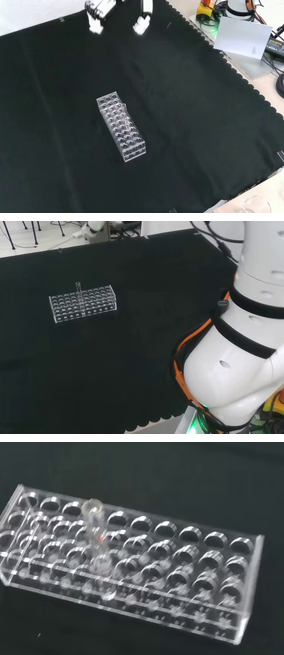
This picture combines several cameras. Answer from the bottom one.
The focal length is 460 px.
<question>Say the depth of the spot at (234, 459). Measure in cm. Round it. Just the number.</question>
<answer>58</answer>
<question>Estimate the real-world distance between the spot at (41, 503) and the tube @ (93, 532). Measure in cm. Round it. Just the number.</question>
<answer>11</answer>
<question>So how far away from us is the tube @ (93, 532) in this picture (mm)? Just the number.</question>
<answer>382</answer>
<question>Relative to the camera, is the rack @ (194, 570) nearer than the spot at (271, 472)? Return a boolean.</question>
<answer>True</answer>
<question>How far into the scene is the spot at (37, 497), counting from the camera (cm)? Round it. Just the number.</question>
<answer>48</answer>
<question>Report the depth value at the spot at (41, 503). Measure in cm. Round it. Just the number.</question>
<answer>47</answer>
